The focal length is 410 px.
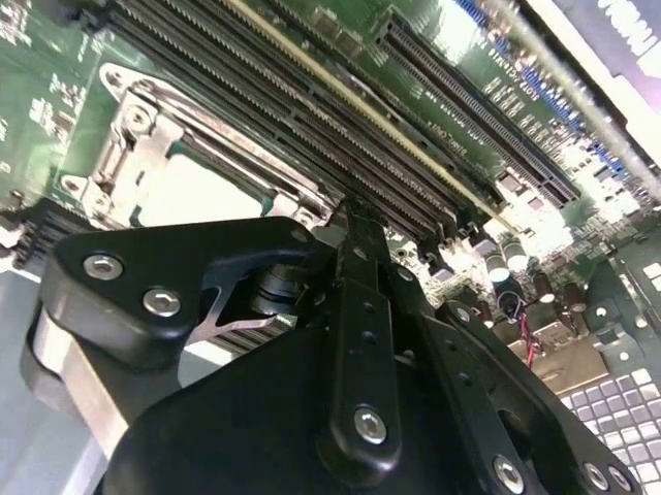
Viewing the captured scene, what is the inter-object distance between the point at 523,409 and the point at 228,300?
0.075 meters

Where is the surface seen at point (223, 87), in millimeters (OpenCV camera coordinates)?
(-34, -52, 133)

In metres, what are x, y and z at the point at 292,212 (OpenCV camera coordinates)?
(-0.014, -0.013, 0.161)

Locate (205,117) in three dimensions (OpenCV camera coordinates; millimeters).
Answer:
(-42, -44, 140)

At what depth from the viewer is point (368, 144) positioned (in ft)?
0.467

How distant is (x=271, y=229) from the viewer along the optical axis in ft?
0.366

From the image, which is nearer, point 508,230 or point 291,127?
point 291,127

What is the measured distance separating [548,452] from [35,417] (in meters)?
0.190

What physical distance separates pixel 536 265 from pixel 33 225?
0.704ft

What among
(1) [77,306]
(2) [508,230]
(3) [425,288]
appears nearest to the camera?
(1) [77,306]

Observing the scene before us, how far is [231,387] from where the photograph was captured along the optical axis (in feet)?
0.215

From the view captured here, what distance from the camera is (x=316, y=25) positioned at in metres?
0.120

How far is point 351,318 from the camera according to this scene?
0.278ft

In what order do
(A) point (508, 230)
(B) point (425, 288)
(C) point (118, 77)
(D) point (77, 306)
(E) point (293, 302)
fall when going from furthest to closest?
(B) point (425, 288) > (A) point (508, 230) > (C) point (118, 77) > (E) point (293, 302) > (D) point (77, 306)

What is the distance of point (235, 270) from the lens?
95 millimetres

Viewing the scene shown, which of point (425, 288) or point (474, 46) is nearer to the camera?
point (474, 46)

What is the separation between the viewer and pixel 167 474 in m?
0.050

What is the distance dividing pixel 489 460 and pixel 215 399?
44 mm

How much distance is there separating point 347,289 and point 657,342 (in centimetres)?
13.8

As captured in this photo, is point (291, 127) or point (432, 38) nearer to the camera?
point (432, 38)

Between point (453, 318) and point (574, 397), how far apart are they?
100 mm

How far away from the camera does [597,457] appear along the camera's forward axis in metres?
0.081

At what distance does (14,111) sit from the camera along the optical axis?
148 millimetres
